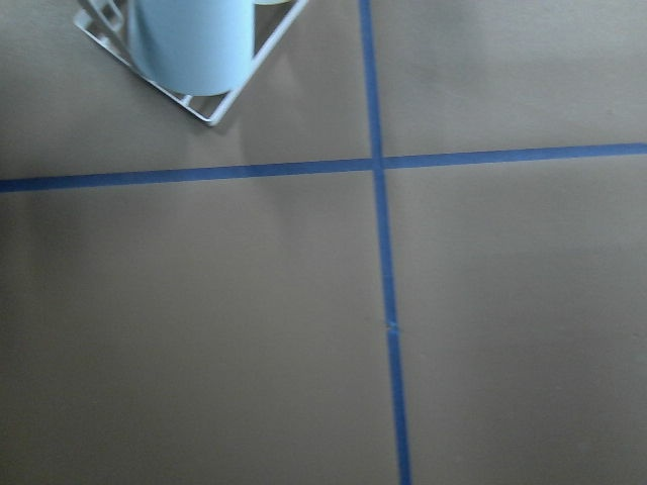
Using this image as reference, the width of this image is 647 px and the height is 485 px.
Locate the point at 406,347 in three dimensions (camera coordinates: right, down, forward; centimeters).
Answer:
(6.7, 8.2, 37.7)

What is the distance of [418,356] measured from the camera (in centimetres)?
37.8

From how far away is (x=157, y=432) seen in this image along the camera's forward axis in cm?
36.1

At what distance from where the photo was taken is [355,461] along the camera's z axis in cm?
37.1

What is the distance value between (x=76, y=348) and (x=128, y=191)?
12.6 centimetres

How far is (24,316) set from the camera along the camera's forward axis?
35.7 centimetres

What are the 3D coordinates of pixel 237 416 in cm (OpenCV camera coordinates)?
(-6.8, 13.3, 36.6)

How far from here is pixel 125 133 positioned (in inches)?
14.52

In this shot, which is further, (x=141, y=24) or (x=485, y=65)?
(x=485, y=65)

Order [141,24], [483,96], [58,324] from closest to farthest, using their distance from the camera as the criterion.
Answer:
[141,24], [58,324], [483,96]

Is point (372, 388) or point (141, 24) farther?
point (372, 388)

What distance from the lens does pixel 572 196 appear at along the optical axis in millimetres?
393

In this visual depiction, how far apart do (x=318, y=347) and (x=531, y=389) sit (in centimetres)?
17.7

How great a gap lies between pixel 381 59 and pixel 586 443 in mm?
357

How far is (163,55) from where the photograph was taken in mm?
259

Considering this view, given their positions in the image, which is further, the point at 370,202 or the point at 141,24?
the point at 370,202

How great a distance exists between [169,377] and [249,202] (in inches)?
5.87

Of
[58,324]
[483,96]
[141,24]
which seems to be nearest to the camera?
[141,24]

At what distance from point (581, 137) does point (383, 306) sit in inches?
8.67

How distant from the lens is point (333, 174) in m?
0.379

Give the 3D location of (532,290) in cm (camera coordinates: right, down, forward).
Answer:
(17.1, 3.7, 38.7)

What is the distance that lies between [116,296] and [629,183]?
16.91 inches

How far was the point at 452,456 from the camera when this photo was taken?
0.376m
